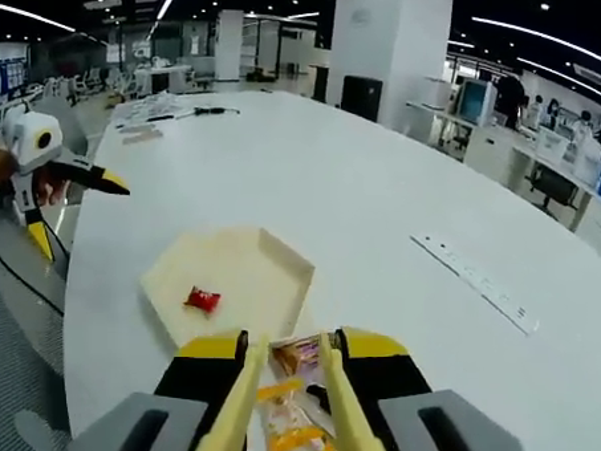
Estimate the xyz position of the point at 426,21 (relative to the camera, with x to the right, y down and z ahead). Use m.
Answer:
(1.425, -2.229, 2.271)

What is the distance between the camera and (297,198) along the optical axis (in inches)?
22.72

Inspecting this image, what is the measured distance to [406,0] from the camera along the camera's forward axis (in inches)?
79.65

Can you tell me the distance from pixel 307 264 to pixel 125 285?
0.834ft

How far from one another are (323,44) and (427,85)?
1721 mm

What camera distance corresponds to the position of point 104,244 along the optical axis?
0.384 m

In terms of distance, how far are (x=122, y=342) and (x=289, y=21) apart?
6.713 metres

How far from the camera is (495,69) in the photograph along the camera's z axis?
14.522 feet

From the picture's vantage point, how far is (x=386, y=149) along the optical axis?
0.939 metres

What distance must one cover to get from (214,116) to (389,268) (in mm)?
1000

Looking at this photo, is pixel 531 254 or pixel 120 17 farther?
pixel 120 17

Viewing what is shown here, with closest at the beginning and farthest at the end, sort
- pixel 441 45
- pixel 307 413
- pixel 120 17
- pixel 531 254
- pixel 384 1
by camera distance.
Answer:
pixel 307 413
pixel 531 254
pixel 384 1
pixel 441 45
pixel 120 17

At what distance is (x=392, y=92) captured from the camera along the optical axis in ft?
8.425

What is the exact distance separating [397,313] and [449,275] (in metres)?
0.140

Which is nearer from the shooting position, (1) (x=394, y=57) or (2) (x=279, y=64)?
(1) (x=394, y=57)

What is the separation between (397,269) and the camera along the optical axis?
42.0 centimetres

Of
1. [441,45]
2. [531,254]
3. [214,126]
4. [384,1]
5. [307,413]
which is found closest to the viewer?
[307,413]

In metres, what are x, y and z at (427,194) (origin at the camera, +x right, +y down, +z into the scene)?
(0.326, -0.076, 0.663)

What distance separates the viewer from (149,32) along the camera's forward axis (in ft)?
15.349

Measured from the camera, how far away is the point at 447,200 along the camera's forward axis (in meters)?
0.645

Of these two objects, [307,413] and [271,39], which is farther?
[271,39]

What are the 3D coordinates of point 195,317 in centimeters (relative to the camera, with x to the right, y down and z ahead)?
(-12.3, 11.0, 30.4)

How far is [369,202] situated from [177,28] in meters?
6.924
